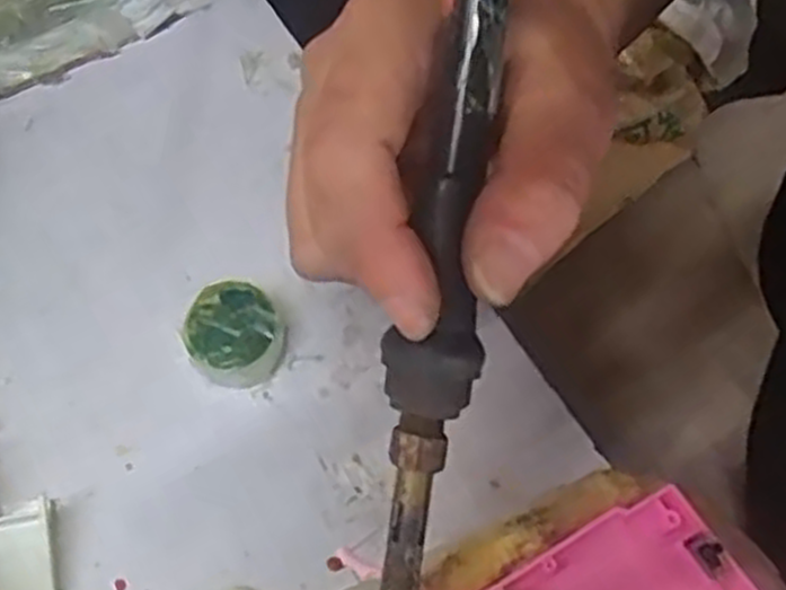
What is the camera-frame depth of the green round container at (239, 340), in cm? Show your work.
Opposite edges: (234, 280), (234, 389)
Real size across the view ≈ 3.7 cm
Apparent size = 389 - 280 = 109 px
Focal length ≈ 900 px
Distance = focal length · real size / apparent size = 900 · 3.7 / 109 = 30.6 cm
